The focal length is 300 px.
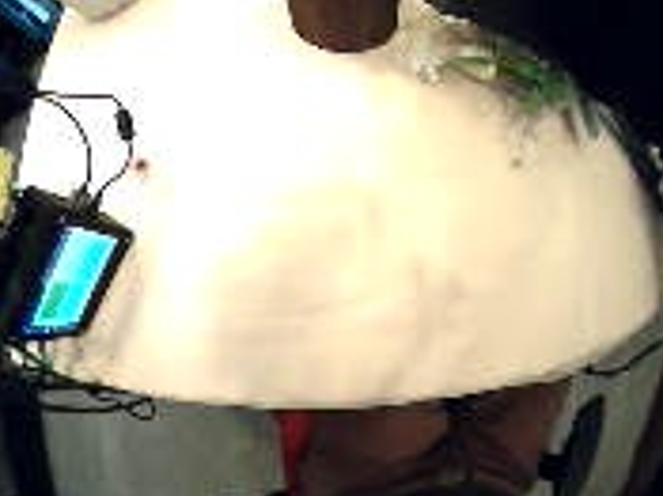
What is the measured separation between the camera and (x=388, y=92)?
0.262m

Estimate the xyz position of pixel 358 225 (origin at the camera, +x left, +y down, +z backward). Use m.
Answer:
(-0.021, -0.017, -0.247)

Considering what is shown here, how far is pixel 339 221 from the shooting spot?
247 mm

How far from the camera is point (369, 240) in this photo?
0.247 metres

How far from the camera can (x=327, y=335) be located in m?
0.238

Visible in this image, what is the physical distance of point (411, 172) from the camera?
0.839 ft

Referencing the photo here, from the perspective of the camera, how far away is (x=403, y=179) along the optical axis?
0.254 metres

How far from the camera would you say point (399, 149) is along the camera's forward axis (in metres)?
0.257

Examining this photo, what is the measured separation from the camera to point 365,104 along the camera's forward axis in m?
0.259

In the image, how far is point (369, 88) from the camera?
26.1cm

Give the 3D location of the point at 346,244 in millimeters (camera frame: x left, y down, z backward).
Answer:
(-12, -3, -245)
